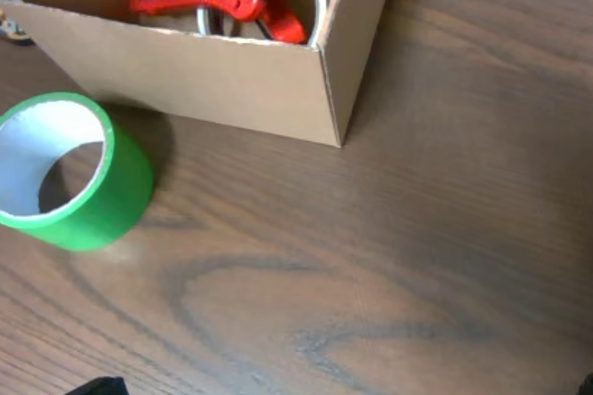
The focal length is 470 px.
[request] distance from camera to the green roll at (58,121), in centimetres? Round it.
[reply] 30 cm.
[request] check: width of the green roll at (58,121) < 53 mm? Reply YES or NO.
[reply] NO.
